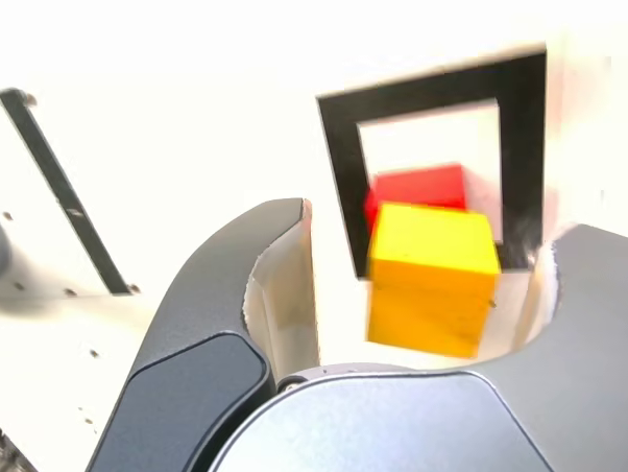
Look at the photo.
Question: how far is the spot at (x=589, y=72) from the spot at (x=143, y=386) in real life
Answer: I get 193 millimetres.

Question: Find the difference in distance from the camera, the spot at (x=139, y=141) versus the spot at (x=548, y=212).
Answer: 35 millimetres, approximately.

Question: camera to the spot at (x=167, y=216) distance pls
Answer: It's 252 millimetres away.

